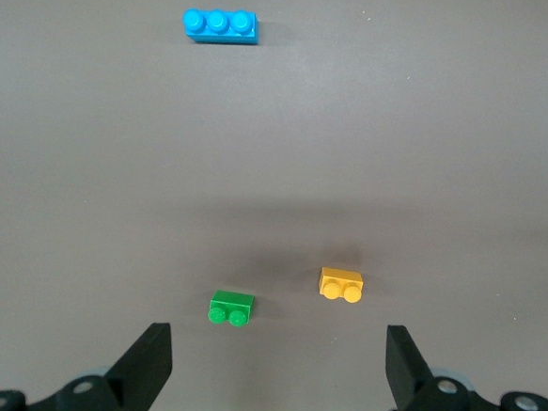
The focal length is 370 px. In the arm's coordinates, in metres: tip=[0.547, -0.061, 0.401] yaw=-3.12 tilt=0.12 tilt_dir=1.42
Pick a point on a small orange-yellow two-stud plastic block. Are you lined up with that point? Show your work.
Small orange-yellow two-stud plastic block: at (336, 282)
Spot straight below the gripper: (302, 180)
Error right in the image ≈ 0.050 m
Error up in the image ≈ -0.152 m
Image right, in the arm's axes = (cos(yaw), sin(yaw)) = (cos(-3.12), sin(-3.12)) = (-1.000, -0.022)
Image up, in the arm's axes = (-sin(yaw), cos(yaw)) = (0.022, -1.000)
Move = error right × image right + error up × image up = 0.050 × (-1.000, -0.022) + (-0.152) × (0.022, -1.000) = (-0.053, 0.151) m
New position = tip + move = (0.547, -0.061) + (-0.053, 0.151) = (0.494, 0.090) m
Distance to move = √((-0.053)² + 0.151²) = 0.160 m
Lined up (within 0.02 m)? 0.160 ≥ 0.02, so no
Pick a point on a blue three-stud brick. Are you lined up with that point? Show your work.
Blue three-stud brick: at (211, 26)
Spot straight below the gripper: (302, 180)
Error right in the image ≈ -0.114 m
Error up in the image ≈ 0.217 m
Image right, in the arm's axes = (cos(yaw), sin(yaw)) = (cos(-3.12), sin(-3.12)) = (-1.000, -0.022)
Image up, in the arm's axes = (-sin(yaw), cos(yaw)) = (0.022, -1.000)
Move = error right × image right + error up × image up = -0.114 × (-1.000, -0.022) + 0.217 × (0.022, -1.000) = (0.119, -0.214) m
New position = tip + move = (0.547, -0.061) + (0.119, -0.214) = (0.666, -0.275) m
Distance to move = √(0.119² + (-0.214)²) = 0.245 m
Lined up (within 0.02 m)? 0.245 ≥ 0.02, so no
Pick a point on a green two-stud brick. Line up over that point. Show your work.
Green two-stud brick: at (232, 308)
Spot straight below the gripper: (302, 180)
Error right in the image ≈ -0.111 m
Error up in the image ≈ -0.188 m
Image right, in the arm's axes = (cos(yaw), sin(yaw)) = (cos(-3.12), sin(-3.12)) = (-1.000, -0.022)
Image up, in the arm's axes = (-sin(yaw), cos(yaw)) = (0.022, -1.000)
Move = error right × image right + error up × image up = -0.111 × (-1.000, -0.022) + (-0.188) × (0.022, -1.000) = (0.107, 0.190) m
New position = tip + move = (0.547, -0.061) + (0.107, 0.190) = (0.654, 0.129) m
Distance to move = √(0.107² + 0.190²) = 0.218 m
Lined up before the move (within 0.02 m)? 0.218 ≥ 0.02, so no
